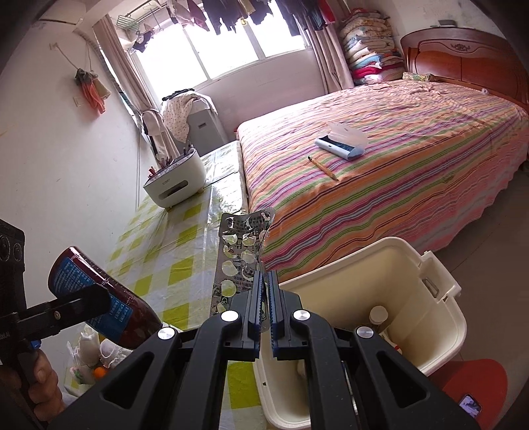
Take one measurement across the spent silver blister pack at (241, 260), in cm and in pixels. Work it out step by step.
Actual span ≈ 3.2 cm
Edges: (218, 255), (260, 265)
Apparent span = √((260 − 218)² + (265 − 255)²) = 43 px
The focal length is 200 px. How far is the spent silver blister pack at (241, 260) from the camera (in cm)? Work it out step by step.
Depth = focal length × actual span / apparent span = 200 × 3.2 / 43 = 14.9 cm
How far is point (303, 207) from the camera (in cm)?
37.6
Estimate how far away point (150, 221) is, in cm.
64.1
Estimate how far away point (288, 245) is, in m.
0.374
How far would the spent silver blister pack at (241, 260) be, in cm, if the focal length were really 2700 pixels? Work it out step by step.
Depth = focal length × actual span / apparent span = 2700 × 3.2 / 43 = 200.9 cm
